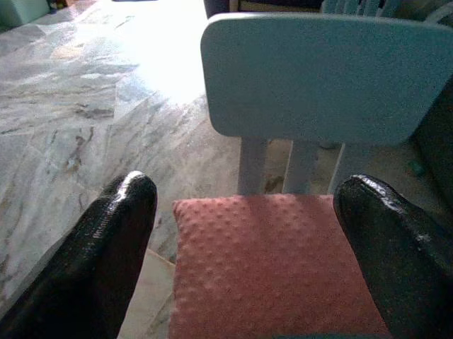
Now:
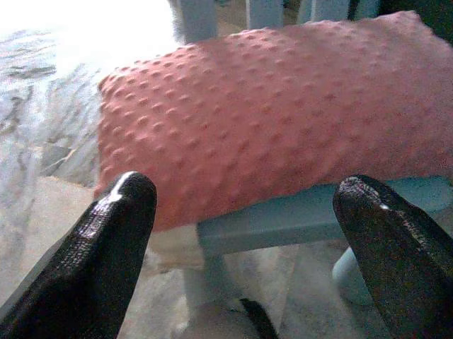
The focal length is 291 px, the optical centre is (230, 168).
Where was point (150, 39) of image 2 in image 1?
[196, 98]
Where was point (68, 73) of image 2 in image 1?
[124, 119]
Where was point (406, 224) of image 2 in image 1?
on the gripper
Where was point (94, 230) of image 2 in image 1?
on the gripper
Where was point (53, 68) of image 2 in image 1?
[111, 111]
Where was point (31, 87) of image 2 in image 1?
[92, 128]
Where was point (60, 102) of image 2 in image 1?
[115, 149]
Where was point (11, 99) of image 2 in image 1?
[75, 138]
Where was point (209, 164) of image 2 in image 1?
[247, 316]
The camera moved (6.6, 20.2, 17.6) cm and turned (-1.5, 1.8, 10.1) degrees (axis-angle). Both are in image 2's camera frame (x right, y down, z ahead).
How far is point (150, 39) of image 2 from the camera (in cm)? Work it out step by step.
Match in image 1: (196, 98)
Lens distortion: small
With the camera's turn undone = (196, 98) rotated by (1.5, -1.8, -10.1) degrees = (174, 98)
Disparity in y = 98 - 39 = 59 px
Pixels from centre = 98 - 168 = -70 px
Depth = (focal length · move down - pixels from centre · move ahead) / disparity = (291 · 20.2 - (-70) · 17.6) / 59 = (5878.2 - (-1232)) / 59 = 7110.2 / 59 = 120.5 cm
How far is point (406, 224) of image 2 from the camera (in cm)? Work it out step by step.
Match in image 1: it moves with the camera, so can't triangulate
Depth ≈ 6.9 cm
